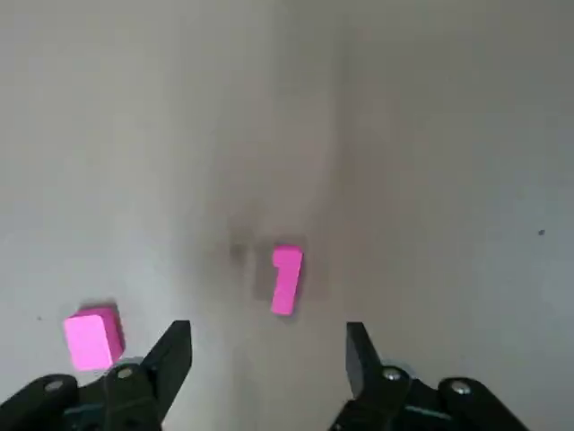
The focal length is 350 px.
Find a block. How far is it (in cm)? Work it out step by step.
Pixel: (91, 338)
Endpoints: (88, 305), (101, 370)
Size in the image = √((101 − 88)² + (370 − 305)²) = 66 px
True size ≈ 3.8 cm
Distance = focal length × true size / size in the image = 350 × 3.8 / 66 = 20.2 cm
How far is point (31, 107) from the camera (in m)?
0.189
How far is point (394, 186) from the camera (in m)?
0.191
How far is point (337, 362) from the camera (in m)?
0.207
